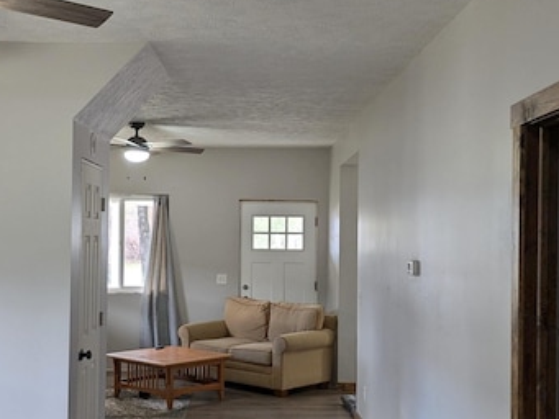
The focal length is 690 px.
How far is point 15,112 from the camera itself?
3.56 meters

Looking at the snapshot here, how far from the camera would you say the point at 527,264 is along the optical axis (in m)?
2.36

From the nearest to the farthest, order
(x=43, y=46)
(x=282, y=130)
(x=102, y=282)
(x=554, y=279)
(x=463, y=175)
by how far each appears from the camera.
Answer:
(x=554, y=279) → (x=463, y=175) → (x=43, y=46) → (x=102, y=282) → (x=282, y=130)

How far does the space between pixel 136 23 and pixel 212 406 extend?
13.5ft

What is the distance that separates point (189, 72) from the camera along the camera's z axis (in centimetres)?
428

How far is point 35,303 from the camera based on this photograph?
350 centimetres

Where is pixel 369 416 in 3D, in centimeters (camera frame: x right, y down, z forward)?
(68, 159, 523)

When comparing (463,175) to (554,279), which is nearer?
(554,279)

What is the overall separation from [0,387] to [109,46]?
1867 millimetres

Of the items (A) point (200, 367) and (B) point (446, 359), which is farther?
(A) point (200, 367)

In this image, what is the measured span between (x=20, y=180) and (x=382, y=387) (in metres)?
2.75

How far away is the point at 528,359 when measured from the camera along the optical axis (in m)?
2.36

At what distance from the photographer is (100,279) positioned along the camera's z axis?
168 inches

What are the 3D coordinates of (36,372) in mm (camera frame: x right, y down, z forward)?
(-1263, 848, 3485)

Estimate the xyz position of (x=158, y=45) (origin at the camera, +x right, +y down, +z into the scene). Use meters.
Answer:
(-0.64, -0.87, 3.65)

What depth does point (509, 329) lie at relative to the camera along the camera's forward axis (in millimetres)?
2460

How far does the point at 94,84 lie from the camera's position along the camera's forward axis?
3593 mm

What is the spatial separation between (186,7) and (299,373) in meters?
4.63

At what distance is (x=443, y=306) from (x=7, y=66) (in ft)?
8.28

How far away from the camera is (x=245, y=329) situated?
754 centimetres

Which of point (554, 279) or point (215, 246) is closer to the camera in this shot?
point (554, 279)

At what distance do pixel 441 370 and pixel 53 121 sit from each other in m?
2.32

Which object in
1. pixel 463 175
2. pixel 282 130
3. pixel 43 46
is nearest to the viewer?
pixel 463 175
